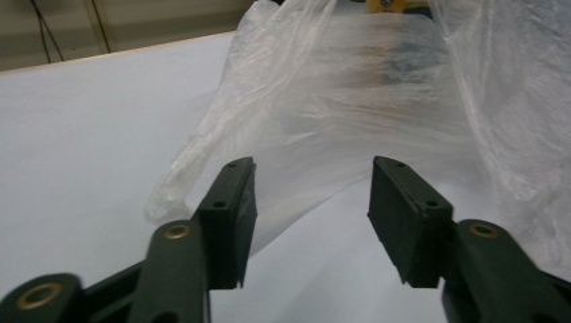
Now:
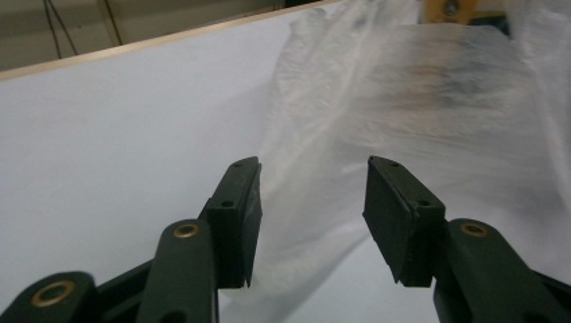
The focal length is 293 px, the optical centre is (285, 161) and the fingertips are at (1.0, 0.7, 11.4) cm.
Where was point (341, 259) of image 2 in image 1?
[293, 221]
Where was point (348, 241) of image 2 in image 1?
[303, 205]
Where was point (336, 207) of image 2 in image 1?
[285, 177]
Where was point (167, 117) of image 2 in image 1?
[140, 109]
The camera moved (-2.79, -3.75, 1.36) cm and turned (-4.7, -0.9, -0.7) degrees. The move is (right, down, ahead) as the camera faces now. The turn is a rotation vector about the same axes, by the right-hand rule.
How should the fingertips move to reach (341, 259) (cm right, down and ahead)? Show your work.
In image 1: (293, 221)
Lens distortion: small
With the camera's turn undone = (293, 221) rotated by (4.7, 0.9, 0.7) degrees = (297, 196)
Disparity in y = 196 - 259 = -63 px
Pixels from centre = 196 - 161 = 35 px
Depth = (focal length * move down - pixels from centre * move ahead) / disparity = (293 * (-3.75) - 35 * 1.36) / (-63) = (-1098.75 - 47.6) / (-63) = -1146.35 / (-63) = 18.2 cm
Right of the camera = (x - centre x) * depth / focal length = (341 - 285) * 18.2 / 293 = 3.5 cm
Down from the camera = (y - centre y) * depth / focal length = (259 - 161) * 18.2 / 293 = 6.1 cm
From the fingertips = (right, down, depth) - fingertips = (3.5, 6.1, 18.2) - (1.0, 0.7, 11.4) = (2.5, 5.4, 6.8) cm
Between the fingers? no
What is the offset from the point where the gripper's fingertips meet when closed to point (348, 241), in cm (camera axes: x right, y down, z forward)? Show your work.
In image 1: (303, 205)
Lens distortion: small
With the camera's turn undone = (303, 205) rotated by (4.7, 0.9, 0.7) degrees = (307, 181)
Disparity in y = 181 - 241 = -60 px
Pixels from centre = 181 - 161 = 20 px
Depth = (focal length * move down - pixels from centre * move ahead) / disparity = (293 * (-3.75) - 20 * 1.36) / (-60) = (-1098.75 - 27.2) / (-60) = -1125.95 / (-60) = 18.8 cm
Right of the camera = (x - centre x) * depth / focal length = (348 - 285) * 18.8 / 293 = 4.0 cm
Down from the camera = (y - centre y) * depth / focal length = (241 - 161) * 18.8 / 293 = 5.1 cm
From the fingertips = (right, down, depth) - fingertips = (4.0, 5.1, 18.8) - (1.0, 0.7, 11.4) = (3.0, 4.4, 7.4) cm
Between the fingers? no
